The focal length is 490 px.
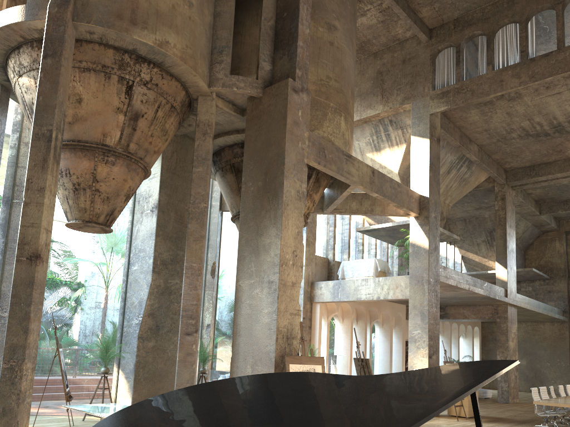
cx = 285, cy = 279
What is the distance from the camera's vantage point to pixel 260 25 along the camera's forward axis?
9.40 m

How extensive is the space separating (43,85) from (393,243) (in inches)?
599

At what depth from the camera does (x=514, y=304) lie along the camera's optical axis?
19484 mm

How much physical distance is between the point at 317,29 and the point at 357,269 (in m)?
7.87

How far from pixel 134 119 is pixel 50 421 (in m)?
6.07

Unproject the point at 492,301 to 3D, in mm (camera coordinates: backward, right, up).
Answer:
(-18743, 7945, -846)

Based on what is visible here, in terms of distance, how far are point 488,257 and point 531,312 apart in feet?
16.6

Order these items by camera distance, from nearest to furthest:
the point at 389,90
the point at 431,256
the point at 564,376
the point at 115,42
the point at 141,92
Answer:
the point at 115,42 → the point at 141,92 → the point at 431,256 → the point at 389,90 → the point at 564,376

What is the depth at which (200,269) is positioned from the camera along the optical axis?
8.84 m

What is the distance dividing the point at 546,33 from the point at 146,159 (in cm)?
1664

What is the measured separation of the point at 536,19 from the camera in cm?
1729

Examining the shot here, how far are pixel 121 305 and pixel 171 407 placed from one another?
37306 millimetres

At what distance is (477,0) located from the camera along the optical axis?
1367 centimetres

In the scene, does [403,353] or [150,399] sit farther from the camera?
[403,353]

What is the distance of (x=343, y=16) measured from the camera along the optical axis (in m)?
12.0

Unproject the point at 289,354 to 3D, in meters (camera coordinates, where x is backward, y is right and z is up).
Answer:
(-8.36, 0.08, -1.29)

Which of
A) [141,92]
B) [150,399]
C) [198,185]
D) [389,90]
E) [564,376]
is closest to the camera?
[150,399]

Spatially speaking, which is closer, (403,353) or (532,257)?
(403,353)

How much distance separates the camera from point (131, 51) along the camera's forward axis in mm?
8008

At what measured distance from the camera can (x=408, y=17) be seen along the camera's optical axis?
45.7ft

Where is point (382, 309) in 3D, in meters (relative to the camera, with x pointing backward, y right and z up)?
(-20.08, 4.01, -1.23)

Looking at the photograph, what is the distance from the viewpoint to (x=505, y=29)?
1372cm

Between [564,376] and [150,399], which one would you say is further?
[564,376]
